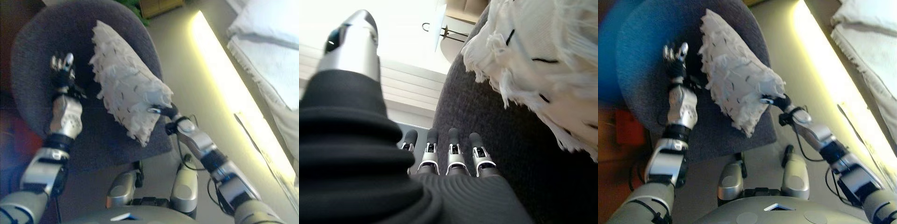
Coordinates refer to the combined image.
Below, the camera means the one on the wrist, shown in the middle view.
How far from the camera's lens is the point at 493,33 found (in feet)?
0.546
